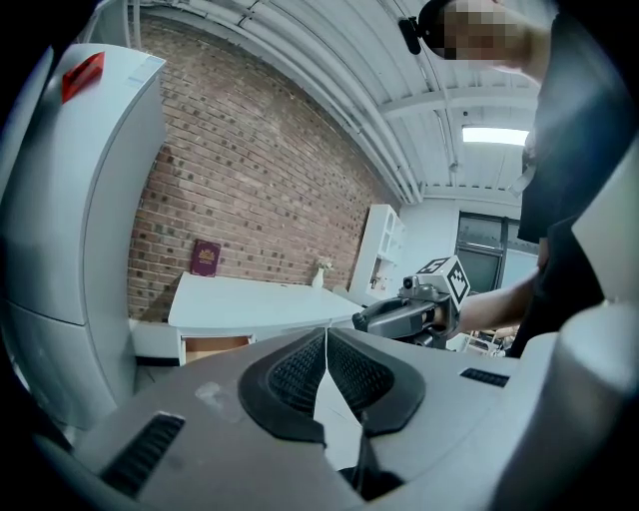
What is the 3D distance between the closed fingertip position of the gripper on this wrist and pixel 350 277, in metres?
1.90

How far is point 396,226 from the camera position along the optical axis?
6.656 ft

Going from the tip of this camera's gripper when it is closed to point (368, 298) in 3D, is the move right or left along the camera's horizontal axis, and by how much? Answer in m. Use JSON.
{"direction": "right", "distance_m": 0.528}

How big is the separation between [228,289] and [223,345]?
0.32 m

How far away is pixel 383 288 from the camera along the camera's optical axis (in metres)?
2.18

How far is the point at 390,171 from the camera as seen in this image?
190.8 centimetres

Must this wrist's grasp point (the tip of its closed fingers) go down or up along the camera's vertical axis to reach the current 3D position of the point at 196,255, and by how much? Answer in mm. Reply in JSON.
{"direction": "up", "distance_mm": 49}

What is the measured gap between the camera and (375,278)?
7.424ft

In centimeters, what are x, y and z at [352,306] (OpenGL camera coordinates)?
(23.7, -40.6, -113.3)

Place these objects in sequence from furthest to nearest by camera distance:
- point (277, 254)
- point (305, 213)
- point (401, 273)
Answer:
1. point (401, 273)
2. point (305, 213)
3. point (277, 254)

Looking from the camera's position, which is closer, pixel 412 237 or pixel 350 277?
pixel 350 277

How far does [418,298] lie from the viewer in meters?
0.20

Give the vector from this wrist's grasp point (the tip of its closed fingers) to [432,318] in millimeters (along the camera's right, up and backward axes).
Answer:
(147, -37, -65)

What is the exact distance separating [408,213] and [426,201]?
0.42 m

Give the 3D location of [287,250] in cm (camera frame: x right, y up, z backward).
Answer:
(-29.7, 4.3, -123.6)

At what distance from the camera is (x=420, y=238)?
239.6cm

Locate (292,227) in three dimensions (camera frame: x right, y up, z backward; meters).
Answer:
(-0.255, 0.235, -1.228)

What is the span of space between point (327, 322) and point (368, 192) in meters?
1.74

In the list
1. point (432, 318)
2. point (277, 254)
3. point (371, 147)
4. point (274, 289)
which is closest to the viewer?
point (432, 318)

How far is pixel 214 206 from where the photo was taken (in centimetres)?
80.1

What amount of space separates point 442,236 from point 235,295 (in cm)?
295.7

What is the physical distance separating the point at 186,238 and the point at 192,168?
42.3 cm

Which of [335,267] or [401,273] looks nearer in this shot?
[335,267]

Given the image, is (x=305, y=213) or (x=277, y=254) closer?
(x=277, y=254)

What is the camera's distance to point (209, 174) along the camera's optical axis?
0.73 meters

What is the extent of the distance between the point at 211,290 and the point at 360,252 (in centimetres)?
160.9

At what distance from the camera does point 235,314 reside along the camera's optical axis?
1.800 ft
